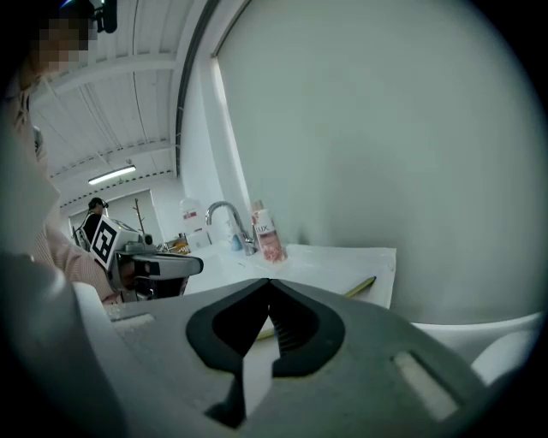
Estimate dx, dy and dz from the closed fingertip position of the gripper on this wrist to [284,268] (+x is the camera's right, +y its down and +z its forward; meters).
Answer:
(0.042, 0.103, 0.279)

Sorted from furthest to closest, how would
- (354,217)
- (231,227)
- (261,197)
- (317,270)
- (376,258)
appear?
(261,197) → (231,227) → (354,217) → (317,270) → (376,258)

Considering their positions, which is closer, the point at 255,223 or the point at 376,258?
the point at 376,258

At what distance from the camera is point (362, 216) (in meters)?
0.351

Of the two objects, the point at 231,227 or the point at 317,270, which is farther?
the point at 231,227

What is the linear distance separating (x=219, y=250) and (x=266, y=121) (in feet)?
2.506

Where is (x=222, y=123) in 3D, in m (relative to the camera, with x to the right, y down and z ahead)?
(-0.371, -0.686, 0.778)

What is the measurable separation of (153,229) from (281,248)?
4961 millimetres

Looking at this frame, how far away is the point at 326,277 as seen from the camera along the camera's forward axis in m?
0.295

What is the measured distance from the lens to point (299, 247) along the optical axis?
0.407 metres

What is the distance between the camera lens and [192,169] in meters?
1.503

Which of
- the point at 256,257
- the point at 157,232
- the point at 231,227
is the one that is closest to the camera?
the point at 256,257

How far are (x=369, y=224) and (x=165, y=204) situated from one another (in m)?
5.073

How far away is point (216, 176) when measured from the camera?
0.788 meters

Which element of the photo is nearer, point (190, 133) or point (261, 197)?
point (261, 197)

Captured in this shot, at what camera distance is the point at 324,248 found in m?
0.348

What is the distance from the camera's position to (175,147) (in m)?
2.263

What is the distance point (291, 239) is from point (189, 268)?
1.704ft

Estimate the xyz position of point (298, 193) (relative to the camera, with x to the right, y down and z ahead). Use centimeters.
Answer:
(10.4, -10.1, 52.5)

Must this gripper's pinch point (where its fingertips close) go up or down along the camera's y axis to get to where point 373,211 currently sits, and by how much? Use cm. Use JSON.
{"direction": "up", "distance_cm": 7.2}

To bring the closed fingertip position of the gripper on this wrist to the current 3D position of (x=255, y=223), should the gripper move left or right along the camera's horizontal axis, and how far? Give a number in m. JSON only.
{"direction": "left", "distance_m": 0.049}

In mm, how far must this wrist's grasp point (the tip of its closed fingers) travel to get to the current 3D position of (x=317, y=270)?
274

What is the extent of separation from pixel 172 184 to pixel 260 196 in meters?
4.560

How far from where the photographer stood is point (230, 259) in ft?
2.012

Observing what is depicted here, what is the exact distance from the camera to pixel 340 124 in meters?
0.313

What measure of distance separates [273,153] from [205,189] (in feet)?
2.689

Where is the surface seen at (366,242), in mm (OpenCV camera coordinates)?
(298, 78, 356)
